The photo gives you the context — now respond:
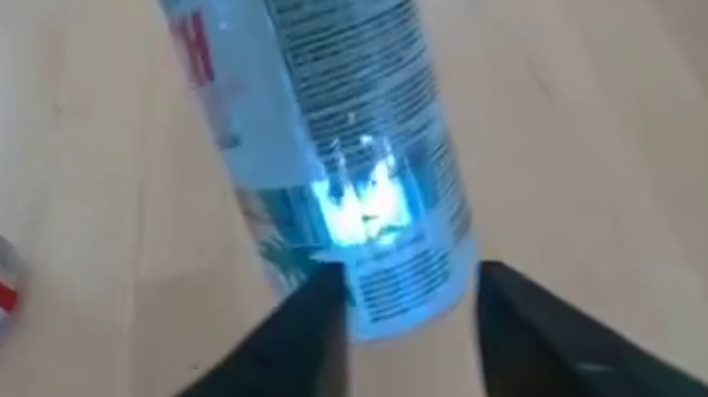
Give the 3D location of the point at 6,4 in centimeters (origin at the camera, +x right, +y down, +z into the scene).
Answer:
(-22.1, -12.3, 40.5)

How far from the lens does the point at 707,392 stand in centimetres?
6.5

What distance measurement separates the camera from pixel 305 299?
0.285ft

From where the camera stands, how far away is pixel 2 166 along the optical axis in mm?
333

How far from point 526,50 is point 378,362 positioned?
0.600 feet

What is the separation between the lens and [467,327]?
0.852ft

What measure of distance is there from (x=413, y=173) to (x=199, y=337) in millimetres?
168

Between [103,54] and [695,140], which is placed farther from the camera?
[103,54]

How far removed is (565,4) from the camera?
0.351 metres

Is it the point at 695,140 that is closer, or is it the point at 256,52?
the point at 256,52

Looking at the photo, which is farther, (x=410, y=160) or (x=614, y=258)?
(x=614, y=258)

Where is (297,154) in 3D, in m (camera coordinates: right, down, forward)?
(-0.011, -0.009, 0.129)

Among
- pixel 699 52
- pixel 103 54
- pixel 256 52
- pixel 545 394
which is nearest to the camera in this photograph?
pixel 545 394

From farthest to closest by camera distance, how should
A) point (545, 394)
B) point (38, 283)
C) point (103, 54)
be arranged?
point (103, 54) → point (38, 283) → point (545, 394)

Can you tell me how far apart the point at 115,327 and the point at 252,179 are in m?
0.173

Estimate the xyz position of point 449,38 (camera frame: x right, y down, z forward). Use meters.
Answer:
(0.052, -0.087, 0.346)

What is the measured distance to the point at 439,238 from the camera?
0.142 meters

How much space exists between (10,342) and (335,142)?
0.220 metres

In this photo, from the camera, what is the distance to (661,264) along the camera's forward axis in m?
0.265

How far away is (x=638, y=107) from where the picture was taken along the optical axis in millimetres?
308

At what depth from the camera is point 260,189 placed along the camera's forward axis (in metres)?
0.136

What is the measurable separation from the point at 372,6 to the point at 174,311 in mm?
195

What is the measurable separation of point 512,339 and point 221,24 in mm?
76
